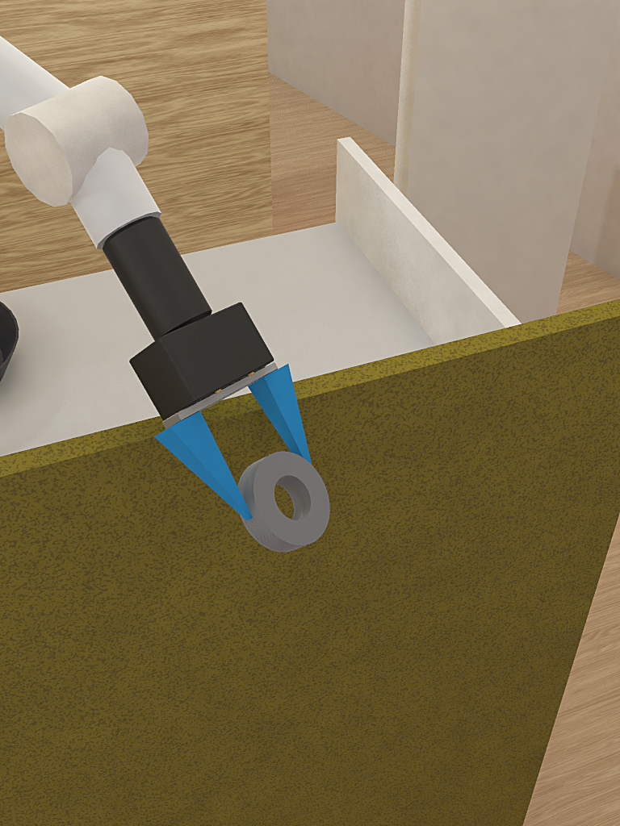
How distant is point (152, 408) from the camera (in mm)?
1187

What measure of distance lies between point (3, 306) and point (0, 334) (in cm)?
3.6

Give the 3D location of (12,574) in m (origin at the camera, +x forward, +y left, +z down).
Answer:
(0.740, 0.221, 0.120)

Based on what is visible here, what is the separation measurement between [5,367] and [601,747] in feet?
3.974

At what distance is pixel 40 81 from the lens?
2.169 feet

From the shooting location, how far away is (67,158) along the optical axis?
0.637 metres

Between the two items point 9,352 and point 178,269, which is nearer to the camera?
point 178,269

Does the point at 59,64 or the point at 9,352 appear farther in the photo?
the point at 59,64

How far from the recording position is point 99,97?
662mm

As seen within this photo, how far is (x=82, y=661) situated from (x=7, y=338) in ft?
1.792

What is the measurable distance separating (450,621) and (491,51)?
41.40 inches

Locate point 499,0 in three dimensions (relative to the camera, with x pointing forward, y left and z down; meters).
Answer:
(1.608, -0.305, -0.665)

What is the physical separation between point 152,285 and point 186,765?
22.01 inches

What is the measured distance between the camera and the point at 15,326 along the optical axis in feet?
4.044

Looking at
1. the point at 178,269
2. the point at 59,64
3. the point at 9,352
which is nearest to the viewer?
the point at 178,269

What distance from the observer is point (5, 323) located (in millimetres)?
1260

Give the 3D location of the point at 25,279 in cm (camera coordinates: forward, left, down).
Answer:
(177.3, 50.6, -23.7)

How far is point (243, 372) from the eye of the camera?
67.4 cm

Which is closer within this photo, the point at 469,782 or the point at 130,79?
the point at 469,782

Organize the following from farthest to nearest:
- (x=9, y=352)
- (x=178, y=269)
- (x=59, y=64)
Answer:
(x=59, y=64), (x=9, y=352), (x=178, y=269)

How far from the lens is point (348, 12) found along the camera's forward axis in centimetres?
330.3

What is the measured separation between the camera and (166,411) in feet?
2.173

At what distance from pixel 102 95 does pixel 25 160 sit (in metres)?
0.068
